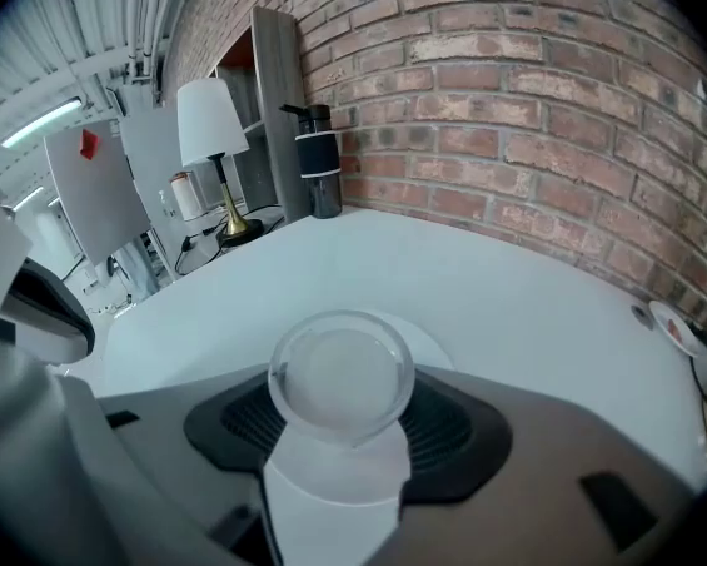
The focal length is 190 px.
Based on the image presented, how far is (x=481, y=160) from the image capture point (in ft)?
0.851

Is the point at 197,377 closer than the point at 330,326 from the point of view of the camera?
No

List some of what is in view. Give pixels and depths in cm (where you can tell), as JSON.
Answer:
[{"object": "clear cup", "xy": [342, 373]}, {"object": "dish", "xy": [423, 346], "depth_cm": 15.1}]

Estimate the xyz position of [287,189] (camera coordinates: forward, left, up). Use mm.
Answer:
(449, 174, 246)

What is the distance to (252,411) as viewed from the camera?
0.061 m

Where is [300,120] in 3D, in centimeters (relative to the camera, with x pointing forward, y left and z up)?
(30.4, 10.4, 33.1)

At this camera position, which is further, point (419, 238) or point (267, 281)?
point (419, 238)

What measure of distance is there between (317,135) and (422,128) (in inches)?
8.03

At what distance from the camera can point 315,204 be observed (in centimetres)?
41.3

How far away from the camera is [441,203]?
0.349 metres

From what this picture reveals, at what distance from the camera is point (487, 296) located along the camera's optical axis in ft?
0.679

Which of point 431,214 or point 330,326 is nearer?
point 330,326

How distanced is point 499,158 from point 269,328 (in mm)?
423

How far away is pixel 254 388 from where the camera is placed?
0.211 ft

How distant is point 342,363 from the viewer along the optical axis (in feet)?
0.252

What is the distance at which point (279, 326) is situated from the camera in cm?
19.0

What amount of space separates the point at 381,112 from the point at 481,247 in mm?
332

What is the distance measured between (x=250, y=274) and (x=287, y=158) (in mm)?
339
